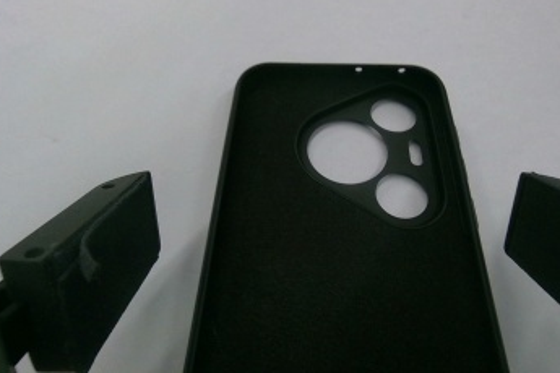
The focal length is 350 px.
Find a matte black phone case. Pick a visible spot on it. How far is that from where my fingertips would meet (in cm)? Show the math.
Where the fingertips would meet: at (325, 184), depth ≈ 11.2 cm
Matte black phone case: at (344, 287), depth ≈ 10.1 cm
Ahead = object depth − fingertip depth = 10.1 − 11.2 = -1.1 cm
Right of the fingertips ≈ 0.5 cm
Down from the fingertips ≈ 3.0 cm
Distance = √(ahead² + right² + down²) = √((-1.1)² + 0.5² + 3.0²) = 3.2 cm
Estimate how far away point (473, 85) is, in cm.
14.9
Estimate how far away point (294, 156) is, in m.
0.125
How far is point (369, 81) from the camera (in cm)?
14.1
